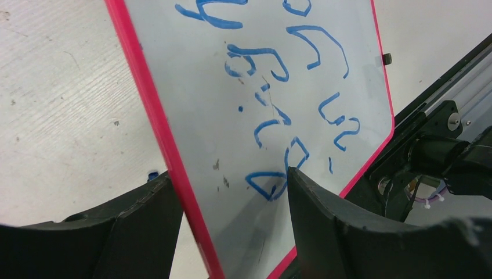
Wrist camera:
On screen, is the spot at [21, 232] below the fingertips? yes
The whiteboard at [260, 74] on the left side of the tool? no
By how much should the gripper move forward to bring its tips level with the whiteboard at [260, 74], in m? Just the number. 0.04
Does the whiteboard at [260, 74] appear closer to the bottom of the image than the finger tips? no
